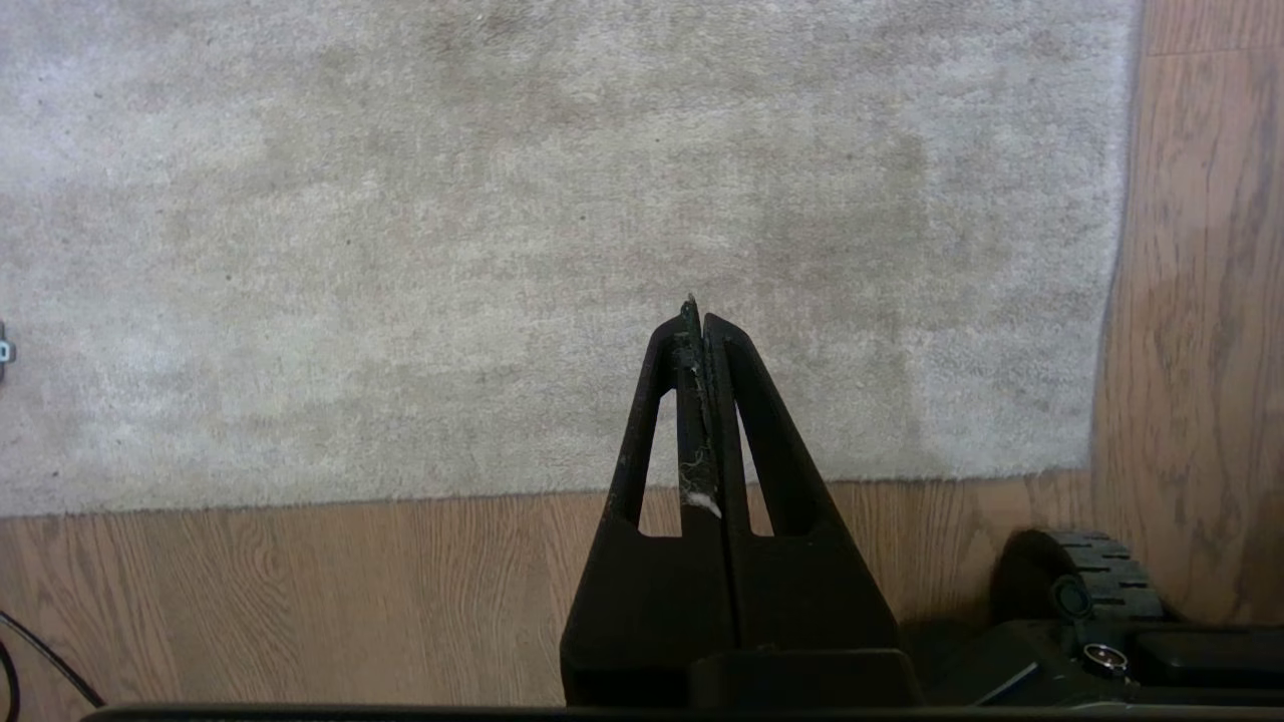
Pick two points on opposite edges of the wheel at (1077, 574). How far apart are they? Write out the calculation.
Actual size ≈ 12.9 cm
Endpoints: (992, 576), (1146, 574)
Apparent size = sqrt((1146 - 992)^2 + (576 - 574)^2) = 154 px
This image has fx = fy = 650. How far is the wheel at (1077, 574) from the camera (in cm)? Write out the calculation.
Distance = focal length * actual size / apparent size = 650 * 12.9 / 154 = 54.4 cm
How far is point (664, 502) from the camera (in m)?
0.583
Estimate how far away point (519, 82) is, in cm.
51.5
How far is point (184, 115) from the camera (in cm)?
53.3
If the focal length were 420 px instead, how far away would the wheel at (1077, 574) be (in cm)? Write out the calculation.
Distance = focal length * actual size / apparent size = 420 * 12.9 / 154 = 35.2 cm
